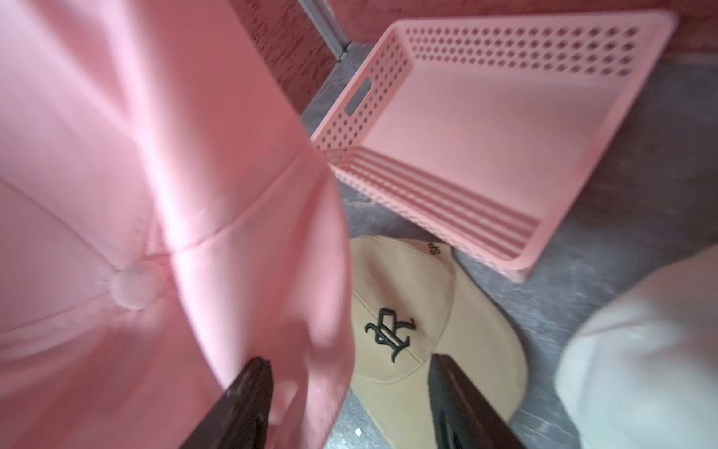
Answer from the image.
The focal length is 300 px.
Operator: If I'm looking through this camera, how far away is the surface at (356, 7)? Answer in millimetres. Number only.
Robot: 597
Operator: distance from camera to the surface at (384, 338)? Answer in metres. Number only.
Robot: 0.298
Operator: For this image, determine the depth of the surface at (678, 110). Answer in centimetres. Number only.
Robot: 30.6
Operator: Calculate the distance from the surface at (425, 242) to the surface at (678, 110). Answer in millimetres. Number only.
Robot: 277
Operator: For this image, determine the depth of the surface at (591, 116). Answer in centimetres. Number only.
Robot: 33.9
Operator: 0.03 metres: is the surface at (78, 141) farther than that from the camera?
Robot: yes
